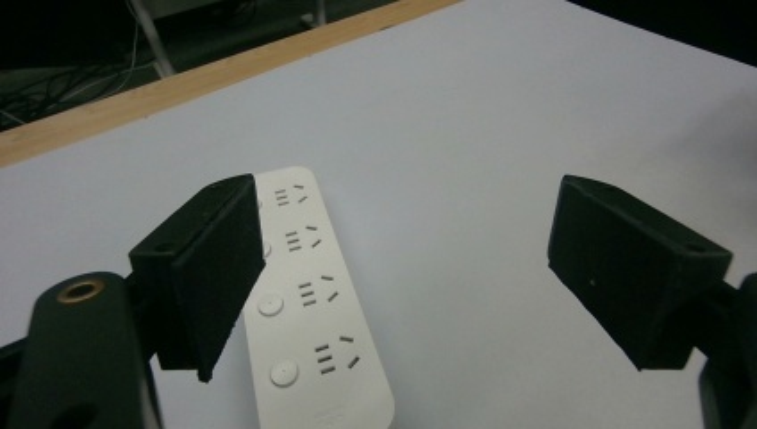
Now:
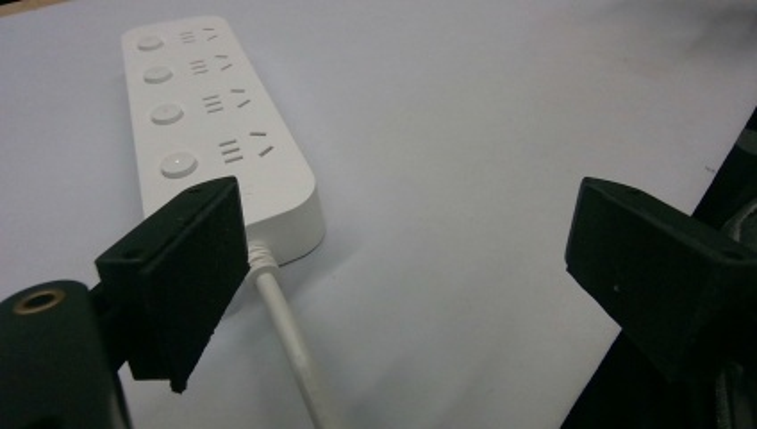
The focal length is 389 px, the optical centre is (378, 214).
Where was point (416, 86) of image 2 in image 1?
[478, 248]
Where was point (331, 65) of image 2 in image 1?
[400, 211]
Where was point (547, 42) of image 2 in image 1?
hidden
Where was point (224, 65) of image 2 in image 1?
[314, 240]
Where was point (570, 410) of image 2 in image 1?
out of view
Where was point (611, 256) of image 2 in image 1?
on the gripper
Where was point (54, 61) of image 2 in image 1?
[164, 183]
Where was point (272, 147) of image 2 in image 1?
[358, 356]
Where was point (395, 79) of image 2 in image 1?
[458, 237]
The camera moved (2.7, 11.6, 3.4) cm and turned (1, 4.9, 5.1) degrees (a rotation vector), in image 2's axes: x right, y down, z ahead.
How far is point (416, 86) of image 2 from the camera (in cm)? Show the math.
In image 1: (478, 248)
Lens distortion: small
Corrected for the turn = (478, 248) rotated by (-1, -4.9, -5.1) degrees = (446, 247)
Shift in y = 247 - 86 = 161 px
Pixels from centre = 247 - 214 = 33 px
Depth = (focal length · move down - pixels from centre · move ahead) / shift = (389 · 11.6 - 33 · 3.4) / 161 = (4512.4 - 112.2) / 161 = 4400.2 / 161 = 27.3 cm
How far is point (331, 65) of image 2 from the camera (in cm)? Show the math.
In image 1: (400, 211)
Lens distortion: small
Corrected for the turn = (400, 211) rotated by (-1, -4.9, -5.1) degrees = (367, 217)
Shift in y = 217 - 65 = 152 px
Pixels from centre = 217 - 214 = 3 px
Depth = (focal length · move down - pixels from centre · move ahead) / shift = (389 · 11.6 - 3 · 3.4) / 152 = (4512.4 - 10.2) / 152 = 4502.2 / 152 = 29.6 cm
